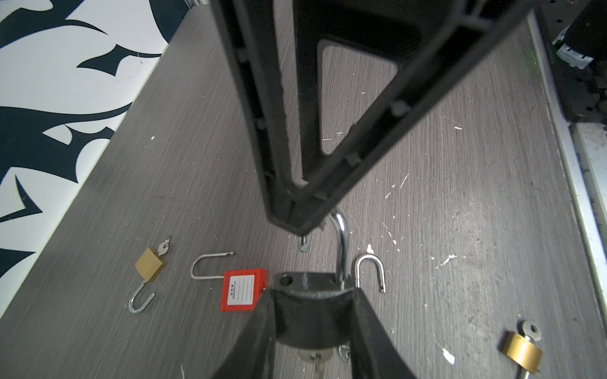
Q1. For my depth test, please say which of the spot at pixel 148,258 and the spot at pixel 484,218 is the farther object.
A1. spot at pixel 148,258

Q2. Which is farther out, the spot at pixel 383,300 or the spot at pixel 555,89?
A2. spot at pixel 555,89

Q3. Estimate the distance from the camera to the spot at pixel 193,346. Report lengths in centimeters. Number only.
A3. 24.2

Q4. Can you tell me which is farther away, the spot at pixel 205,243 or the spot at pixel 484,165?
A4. spot at pixel 205,243

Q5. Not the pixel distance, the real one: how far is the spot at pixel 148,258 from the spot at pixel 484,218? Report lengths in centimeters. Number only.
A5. 41.9

